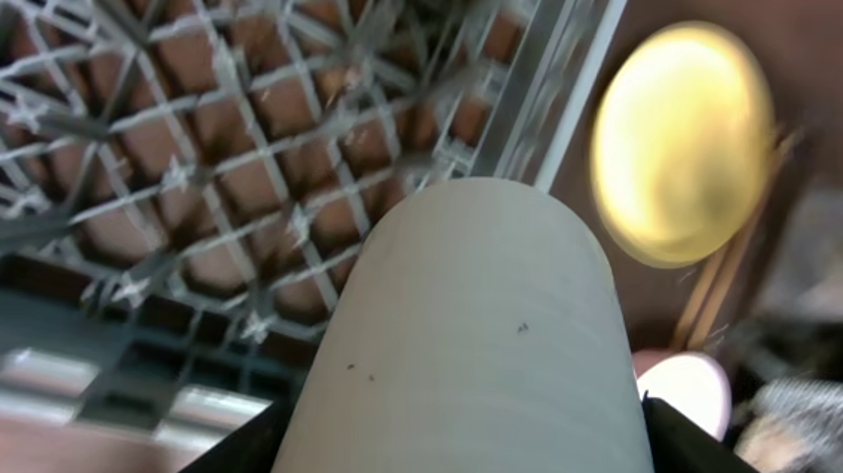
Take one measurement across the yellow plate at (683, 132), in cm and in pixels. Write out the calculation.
Real size ≈ 20.4 cm
Opposite edges: (681, 24), (681, 264)
Apparent size = 264 - 24 = 240 px
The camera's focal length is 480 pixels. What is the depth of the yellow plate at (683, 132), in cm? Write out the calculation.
Distance from the camera = focal length · real size / apparent size = 480 · 20.4 / 240 = 40.8 cm
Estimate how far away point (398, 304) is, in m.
0.087
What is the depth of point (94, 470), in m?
0.286
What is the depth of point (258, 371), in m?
0.300
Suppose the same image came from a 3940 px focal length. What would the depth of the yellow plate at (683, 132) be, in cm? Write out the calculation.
Distance from the camera = focal length · real size / apparent size = 3940 · 20.4 / 240 = 334.9 cm
